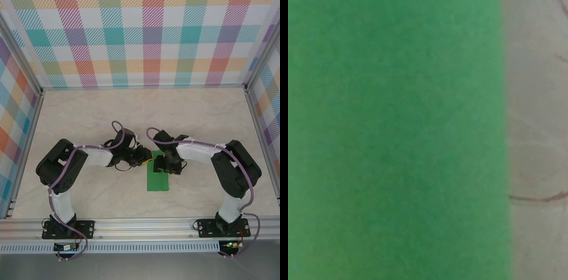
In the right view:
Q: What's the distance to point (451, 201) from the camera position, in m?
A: 0.072 meters
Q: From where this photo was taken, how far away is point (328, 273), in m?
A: 0.079 meters
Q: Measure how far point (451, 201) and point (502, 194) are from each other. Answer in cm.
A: 0.7 centimeters
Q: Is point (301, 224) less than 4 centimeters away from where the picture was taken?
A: No
